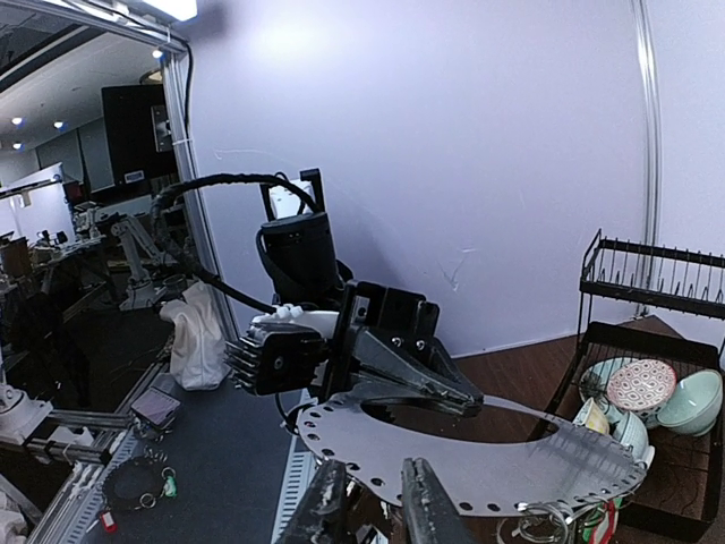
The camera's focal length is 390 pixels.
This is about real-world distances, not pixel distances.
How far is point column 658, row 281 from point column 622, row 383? 41.0cm
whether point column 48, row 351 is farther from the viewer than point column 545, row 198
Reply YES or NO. YES
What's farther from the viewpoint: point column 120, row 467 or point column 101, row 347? point column 101, row 347
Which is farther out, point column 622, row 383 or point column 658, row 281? point column 658, row 281
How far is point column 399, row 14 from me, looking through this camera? 61.8cm
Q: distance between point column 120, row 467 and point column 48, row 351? 166.4cm
